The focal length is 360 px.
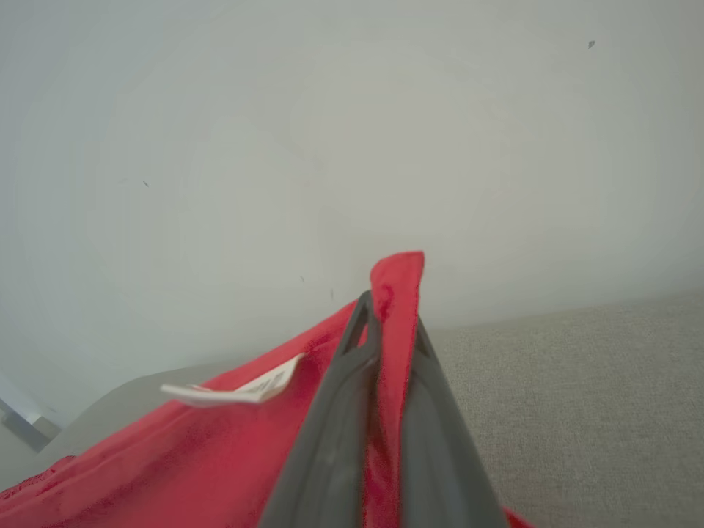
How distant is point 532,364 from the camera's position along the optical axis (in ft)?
0.795

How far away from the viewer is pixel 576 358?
0.229 m

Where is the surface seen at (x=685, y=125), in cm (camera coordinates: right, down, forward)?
(27.9, -11.8, 27.3)

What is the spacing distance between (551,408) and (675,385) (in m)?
0.070

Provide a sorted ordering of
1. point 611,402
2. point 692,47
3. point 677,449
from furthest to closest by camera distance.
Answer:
point 692,47
point 611,402
point 677,449

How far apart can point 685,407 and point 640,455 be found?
0.041 metres

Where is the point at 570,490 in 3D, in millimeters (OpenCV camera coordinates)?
(109, 114, 160)

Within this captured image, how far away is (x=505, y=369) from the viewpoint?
0.820 feet

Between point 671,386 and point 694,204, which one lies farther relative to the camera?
point 694,204

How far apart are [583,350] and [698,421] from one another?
79mm

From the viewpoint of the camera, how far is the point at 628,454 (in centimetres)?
16.0

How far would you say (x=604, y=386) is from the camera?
20.0 centimetres

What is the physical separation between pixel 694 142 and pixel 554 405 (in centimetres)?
26.5

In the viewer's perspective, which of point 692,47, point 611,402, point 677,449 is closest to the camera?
point 677,449

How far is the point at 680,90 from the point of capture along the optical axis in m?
0.264

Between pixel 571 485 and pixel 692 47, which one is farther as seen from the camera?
pixel 692 47

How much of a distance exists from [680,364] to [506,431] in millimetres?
113

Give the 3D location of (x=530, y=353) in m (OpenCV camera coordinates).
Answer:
(0.134, 0.067, 0.252)

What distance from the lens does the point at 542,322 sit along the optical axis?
277 mm

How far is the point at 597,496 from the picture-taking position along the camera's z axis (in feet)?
0.496

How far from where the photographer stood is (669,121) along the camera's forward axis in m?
0.275

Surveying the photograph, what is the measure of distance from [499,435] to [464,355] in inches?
3.38
